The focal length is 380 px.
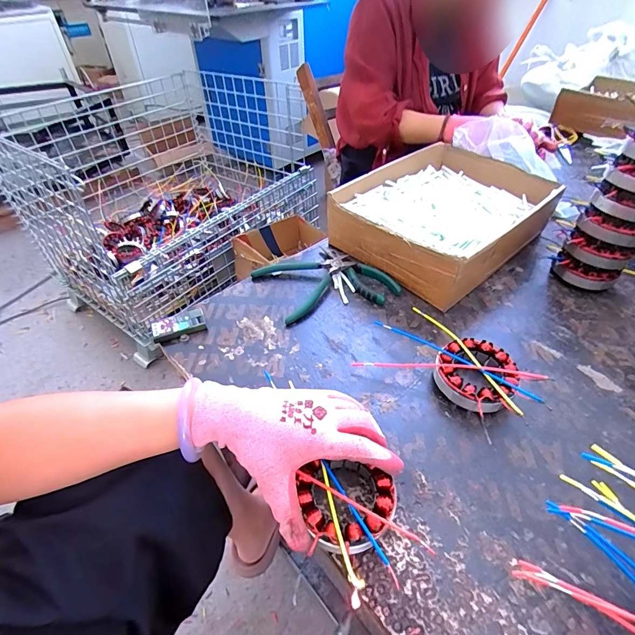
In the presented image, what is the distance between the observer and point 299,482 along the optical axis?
1.075 feet

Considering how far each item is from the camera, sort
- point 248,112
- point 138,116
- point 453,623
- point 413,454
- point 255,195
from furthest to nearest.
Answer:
point 138,116, point 248,112, point 255,195, point 413,454, point 453,623

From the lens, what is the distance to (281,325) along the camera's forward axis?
0.502m

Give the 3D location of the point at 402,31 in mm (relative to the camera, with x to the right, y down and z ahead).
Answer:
(185, -618, 811)

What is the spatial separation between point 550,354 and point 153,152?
5.750 ft

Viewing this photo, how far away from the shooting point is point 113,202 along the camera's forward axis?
151.8cm

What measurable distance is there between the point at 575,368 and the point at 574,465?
5.30 inches

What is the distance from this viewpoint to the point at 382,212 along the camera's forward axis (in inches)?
21.93

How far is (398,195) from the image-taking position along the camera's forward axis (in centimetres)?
60.9

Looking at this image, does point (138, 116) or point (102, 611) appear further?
point (138, 116)

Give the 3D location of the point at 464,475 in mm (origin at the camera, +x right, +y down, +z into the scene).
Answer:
(141, 150, 358)

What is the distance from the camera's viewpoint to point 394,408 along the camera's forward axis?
41.2cm

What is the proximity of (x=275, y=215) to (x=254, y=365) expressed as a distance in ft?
3.129

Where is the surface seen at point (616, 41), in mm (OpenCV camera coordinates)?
(878, -810, 1103)

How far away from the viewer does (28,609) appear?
0.280m

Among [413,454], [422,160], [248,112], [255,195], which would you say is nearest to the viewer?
[413,454]

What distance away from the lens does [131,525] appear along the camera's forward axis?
32.1cm

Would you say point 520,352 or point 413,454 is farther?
point 520,352

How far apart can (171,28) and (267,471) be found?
6.473ft

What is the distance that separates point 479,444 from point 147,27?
6.486 feet

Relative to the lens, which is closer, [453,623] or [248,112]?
[453,623]

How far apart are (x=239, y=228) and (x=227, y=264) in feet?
0.463

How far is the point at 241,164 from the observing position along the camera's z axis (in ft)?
5.107
